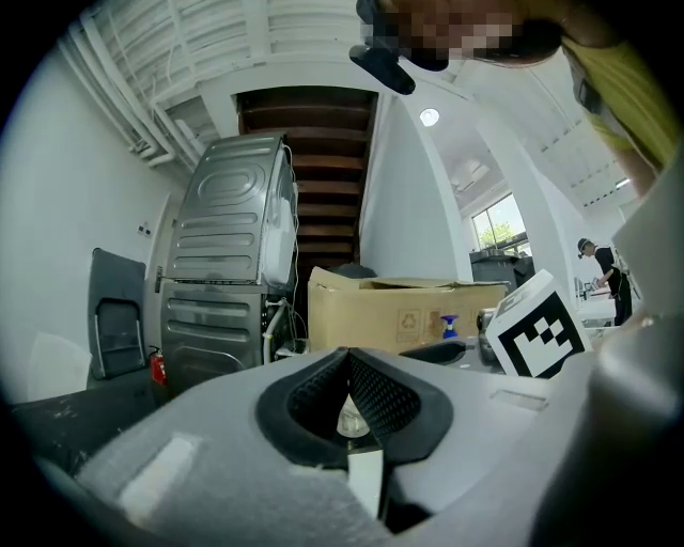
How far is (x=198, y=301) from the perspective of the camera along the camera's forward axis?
19.61 inches

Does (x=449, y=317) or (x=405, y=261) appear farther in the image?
(x=405, y=261)

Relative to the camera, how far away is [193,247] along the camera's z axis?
52.7 centimetres

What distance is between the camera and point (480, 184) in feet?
13.936

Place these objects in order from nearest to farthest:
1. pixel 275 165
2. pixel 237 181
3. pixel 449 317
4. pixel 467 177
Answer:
pixel 449 317
pixel 237 181
pixel 275 165
pixel 467 177

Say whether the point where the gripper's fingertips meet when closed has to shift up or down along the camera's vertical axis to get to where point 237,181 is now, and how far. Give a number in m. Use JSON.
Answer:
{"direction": "up", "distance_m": 0.463}

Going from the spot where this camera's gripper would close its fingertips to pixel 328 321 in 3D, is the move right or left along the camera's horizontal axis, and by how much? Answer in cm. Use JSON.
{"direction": "left", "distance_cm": 3.7}

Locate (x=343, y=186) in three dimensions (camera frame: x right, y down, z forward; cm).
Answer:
(-0.2, -89.7, 159.8)

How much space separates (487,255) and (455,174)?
18.000 ft

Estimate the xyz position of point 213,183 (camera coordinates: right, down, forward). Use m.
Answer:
(-0.616, -0.414, 0.583)

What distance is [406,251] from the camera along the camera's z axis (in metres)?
1.038

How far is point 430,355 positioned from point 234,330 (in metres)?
0.615

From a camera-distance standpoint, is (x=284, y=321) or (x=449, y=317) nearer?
(x=449, y=317)

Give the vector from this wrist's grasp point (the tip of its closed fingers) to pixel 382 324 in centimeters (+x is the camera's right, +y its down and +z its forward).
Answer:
(6.7, 5.2, 19.3)

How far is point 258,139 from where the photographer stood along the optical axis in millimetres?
659

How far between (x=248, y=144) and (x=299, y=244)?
147.1 centimetres

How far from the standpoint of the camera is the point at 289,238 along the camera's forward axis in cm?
79.7

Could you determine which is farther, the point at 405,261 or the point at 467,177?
the point at 467,177

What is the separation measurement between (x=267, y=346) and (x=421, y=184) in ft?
3.616

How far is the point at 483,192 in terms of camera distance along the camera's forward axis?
4.566 m

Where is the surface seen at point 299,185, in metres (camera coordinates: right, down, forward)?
(-0.457, -0.890, 1.534)

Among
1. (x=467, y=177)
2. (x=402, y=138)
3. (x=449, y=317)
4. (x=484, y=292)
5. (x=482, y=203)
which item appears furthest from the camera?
(x=482, y=203)

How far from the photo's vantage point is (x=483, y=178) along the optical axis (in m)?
3.998

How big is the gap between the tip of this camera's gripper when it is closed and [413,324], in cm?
24.2

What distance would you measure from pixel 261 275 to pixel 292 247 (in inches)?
13.19

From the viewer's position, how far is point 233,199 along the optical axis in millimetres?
586

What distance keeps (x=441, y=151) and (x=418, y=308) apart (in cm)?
529.0
